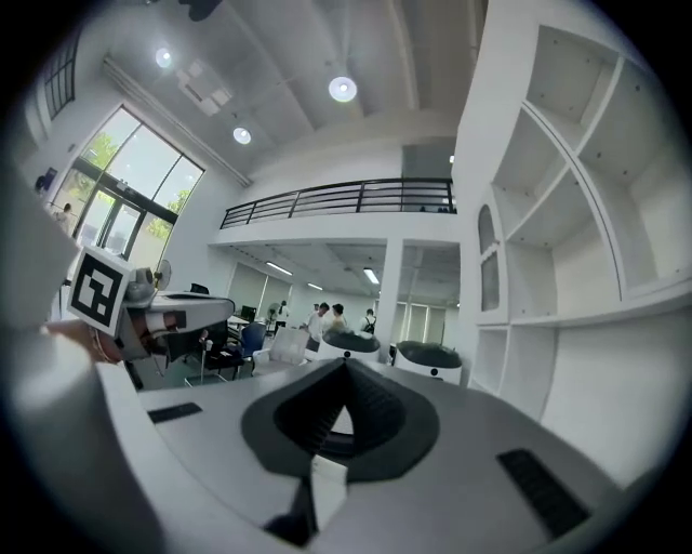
From where the picture was taken, pixel (x=487, y=318) is about 1.9ft away.
Pixel (x=253, y=148) sits 13.5ft from the camera.
Out of pixel (x=250, y=202) and pixel (x=424, y=232), the one further from the camera is pixel (x=250, y=202).
Seen from the camera, pixel (x=294, y=188) lies at a depth of 11.8ft.
Between pixel (x=214, y=366) and pixel (x=257, y=147), the one lying at greater depth is pixel (x=257, y=147).
